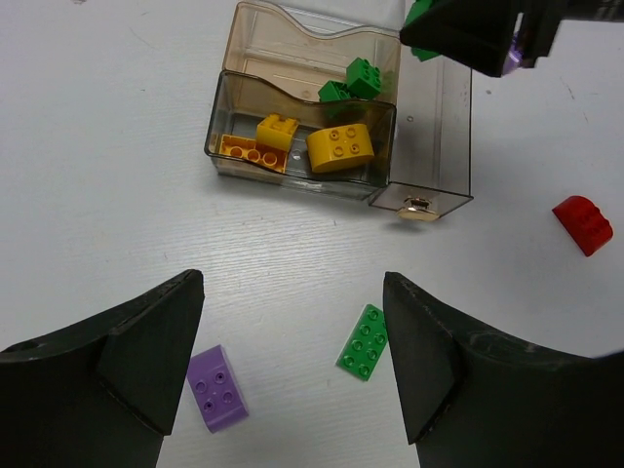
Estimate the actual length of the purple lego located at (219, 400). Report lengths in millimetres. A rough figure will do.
61mm.

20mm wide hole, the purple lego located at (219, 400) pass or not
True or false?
False.

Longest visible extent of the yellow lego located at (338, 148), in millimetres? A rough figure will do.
60mm.

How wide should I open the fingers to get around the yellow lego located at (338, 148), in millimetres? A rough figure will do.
42mm.

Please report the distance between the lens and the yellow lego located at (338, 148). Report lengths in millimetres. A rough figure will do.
357mm.

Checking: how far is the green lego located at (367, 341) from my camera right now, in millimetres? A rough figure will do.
355mm.

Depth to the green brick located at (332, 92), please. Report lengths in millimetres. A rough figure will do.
380mm.

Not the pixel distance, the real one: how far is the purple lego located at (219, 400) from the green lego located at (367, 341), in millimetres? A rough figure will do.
140mm.

